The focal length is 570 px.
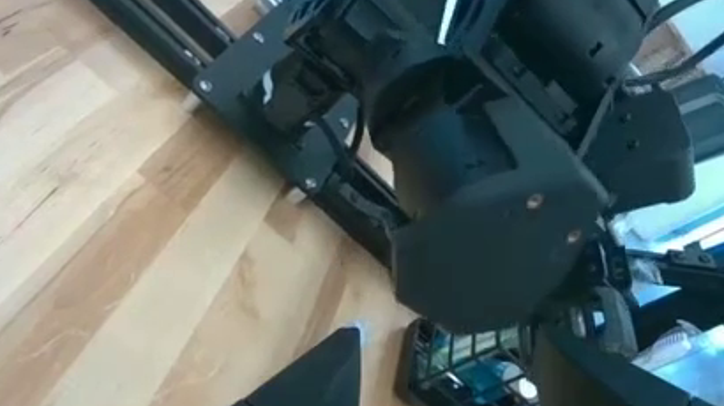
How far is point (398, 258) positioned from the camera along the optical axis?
189 mm

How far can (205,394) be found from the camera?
0.333m

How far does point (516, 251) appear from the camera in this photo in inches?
7.56

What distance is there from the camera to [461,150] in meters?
0.202

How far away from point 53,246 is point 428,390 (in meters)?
0.284

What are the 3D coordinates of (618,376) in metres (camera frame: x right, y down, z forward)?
(0.037, 0.025, 0.077)

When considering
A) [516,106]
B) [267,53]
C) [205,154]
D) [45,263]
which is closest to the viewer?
[516,106]

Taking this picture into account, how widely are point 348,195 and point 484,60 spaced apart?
0.289 m

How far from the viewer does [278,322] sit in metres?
0.401

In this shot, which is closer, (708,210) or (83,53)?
(83,53)

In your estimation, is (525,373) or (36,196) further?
(525,373)

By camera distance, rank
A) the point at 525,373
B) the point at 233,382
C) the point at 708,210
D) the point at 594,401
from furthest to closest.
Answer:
the point at 708,210
the point at 525,373
the point at 233,382
the point at 594,401

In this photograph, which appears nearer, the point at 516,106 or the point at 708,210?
the point at 516,106

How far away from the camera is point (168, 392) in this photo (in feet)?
1.047

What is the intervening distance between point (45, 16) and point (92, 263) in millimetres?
182

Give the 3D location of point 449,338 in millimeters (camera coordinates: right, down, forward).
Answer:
(71, 110, 455)

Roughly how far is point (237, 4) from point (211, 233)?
0.896 ft

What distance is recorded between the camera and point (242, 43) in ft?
1.628

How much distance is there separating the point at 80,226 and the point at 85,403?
0.102 m

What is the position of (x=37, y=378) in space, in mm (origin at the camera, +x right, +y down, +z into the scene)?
(-155, 85, 279)

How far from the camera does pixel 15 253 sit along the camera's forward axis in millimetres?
304

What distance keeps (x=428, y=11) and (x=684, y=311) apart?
0.336 m

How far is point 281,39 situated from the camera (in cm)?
53.2
